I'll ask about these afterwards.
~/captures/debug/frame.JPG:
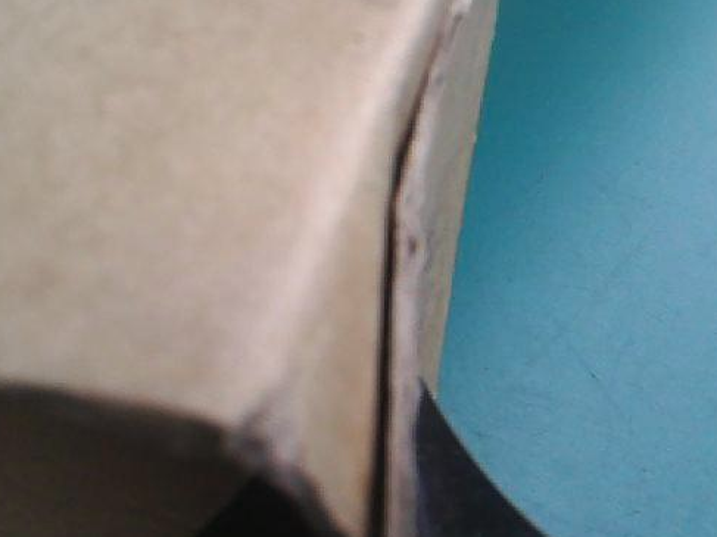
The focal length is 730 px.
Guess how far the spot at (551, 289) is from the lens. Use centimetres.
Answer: 26.6 centimeters.
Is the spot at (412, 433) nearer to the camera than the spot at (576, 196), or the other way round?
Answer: The spot at (412, 433).
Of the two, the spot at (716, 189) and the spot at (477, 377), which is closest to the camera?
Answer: The spot at (477, 377).
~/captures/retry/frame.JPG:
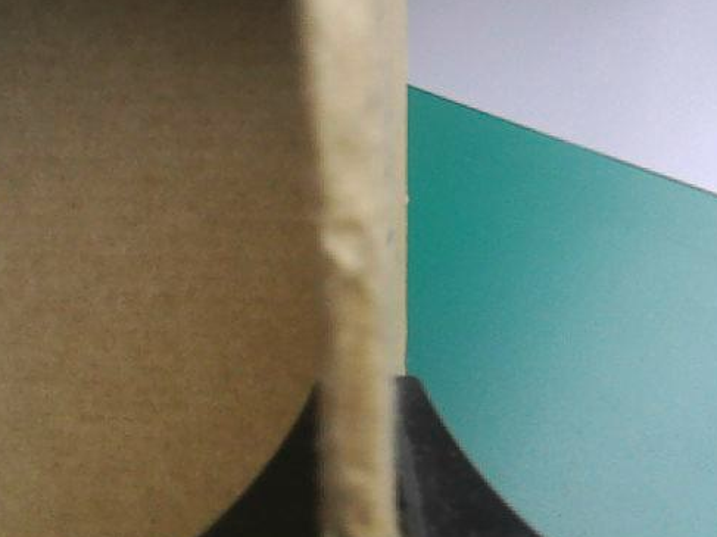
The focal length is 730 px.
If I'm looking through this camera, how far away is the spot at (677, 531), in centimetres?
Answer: 42.5 centimeters.
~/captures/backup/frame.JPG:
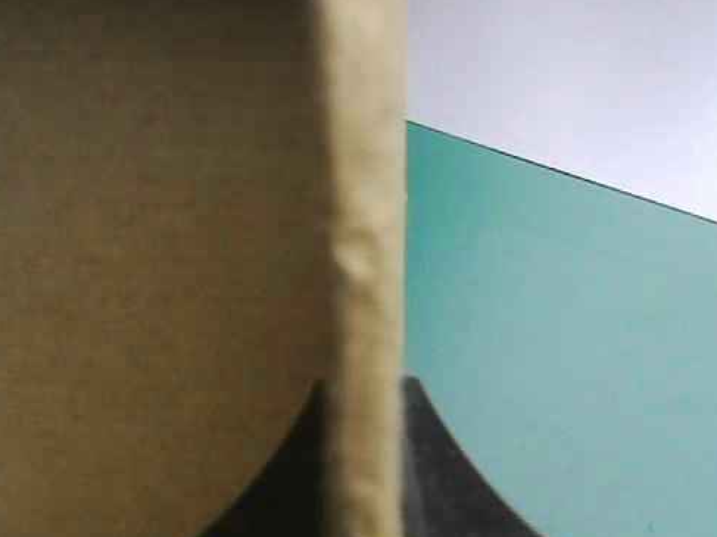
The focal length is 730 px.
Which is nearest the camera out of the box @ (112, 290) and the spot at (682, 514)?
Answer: The box @ (112, 290).
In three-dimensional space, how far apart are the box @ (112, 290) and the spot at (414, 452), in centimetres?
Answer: 9.3 centimeters.
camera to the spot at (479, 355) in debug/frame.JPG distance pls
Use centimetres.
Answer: 25.3 centimeters.
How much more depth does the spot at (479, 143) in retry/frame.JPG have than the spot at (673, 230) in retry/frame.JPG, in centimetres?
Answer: 9.1 centimeters.
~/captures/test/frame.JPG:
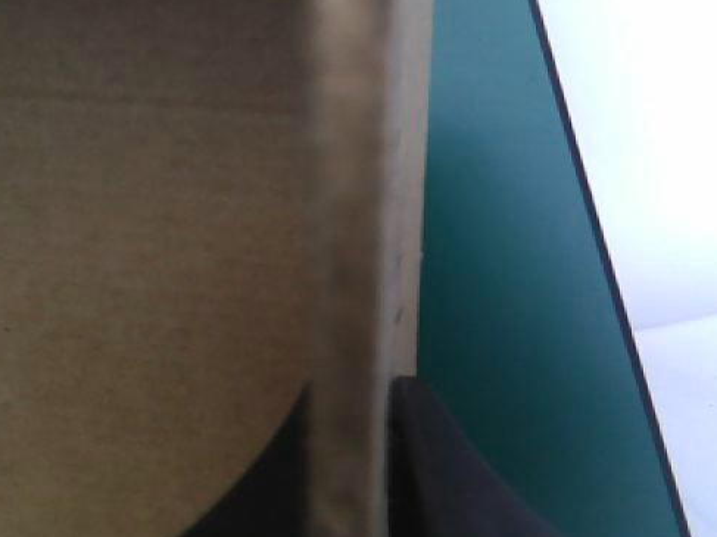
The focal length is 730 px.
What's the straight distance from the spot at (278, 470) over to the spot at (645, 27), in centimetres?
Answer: 26.3 centimeters.
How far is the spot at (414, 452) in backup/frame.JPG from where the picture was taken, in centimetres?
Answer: 9.4 centimeters.
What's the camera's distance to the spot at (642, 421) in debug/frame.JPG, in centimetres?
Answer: 23.8 centimeters.
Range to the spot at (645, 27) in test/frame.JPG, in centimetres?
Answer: 28.8 centimeters.
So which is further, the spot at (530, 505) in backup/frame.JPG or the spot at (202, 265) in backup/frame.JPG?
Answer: The spot at (530, 505) in backup/frame.JPG.
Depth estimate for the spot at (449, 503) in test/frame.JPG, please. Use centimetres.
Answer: 8.3 centimeters.
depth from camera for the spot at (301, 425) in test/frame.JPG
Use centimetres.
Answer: 10.1 centimeters.
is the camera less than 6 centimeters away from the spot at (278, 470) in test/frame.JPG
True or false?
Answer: False.
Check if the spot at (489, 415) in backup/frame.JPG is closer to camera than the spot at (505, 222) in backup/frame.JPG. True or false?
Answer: True.
